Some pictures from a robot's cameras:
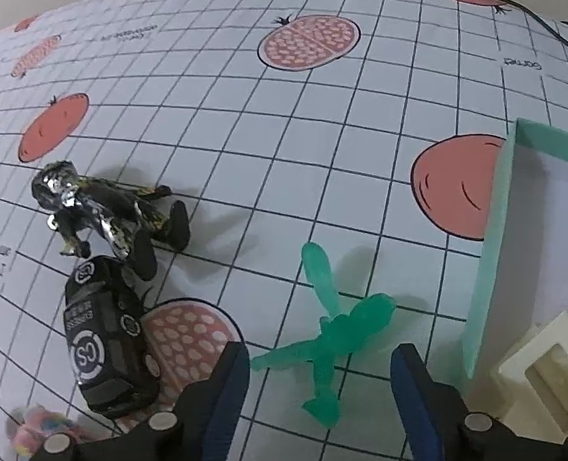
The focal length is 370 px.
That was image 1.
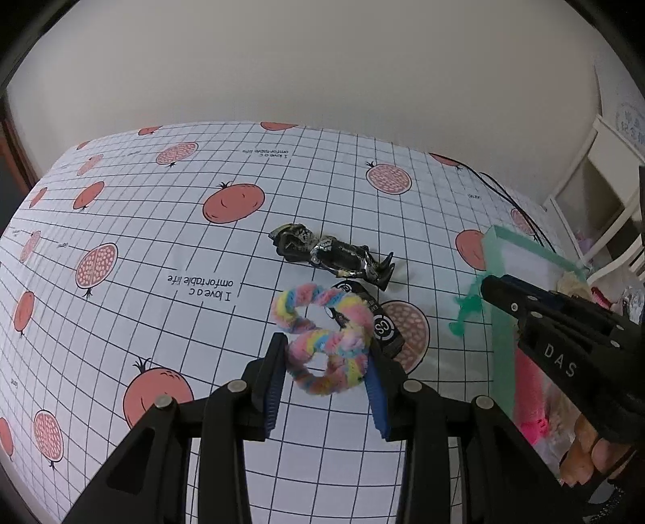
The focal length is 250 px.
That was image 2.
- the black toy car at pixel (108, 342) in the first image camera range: 0.125 m
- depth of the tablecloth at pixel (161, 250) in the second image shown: 0.213 m
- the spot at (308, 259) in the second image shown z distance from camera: 0.203 m
